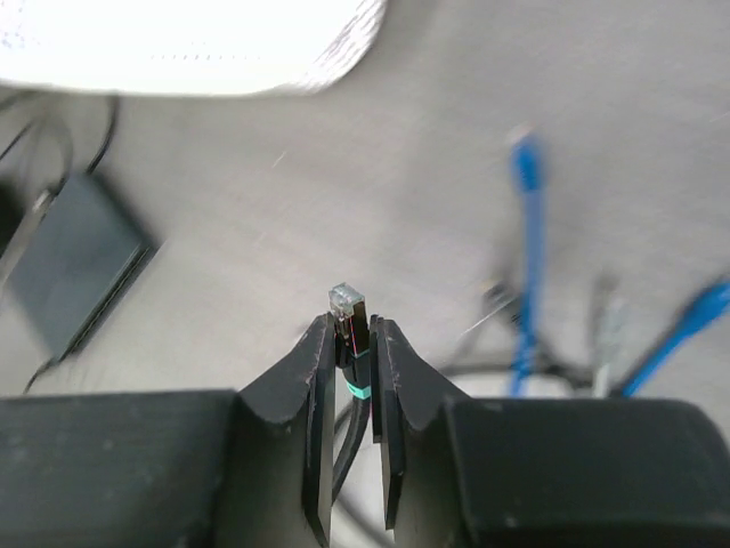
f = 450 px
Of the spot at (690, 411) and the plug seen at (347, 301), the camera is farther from the plug seen at (347, 301).
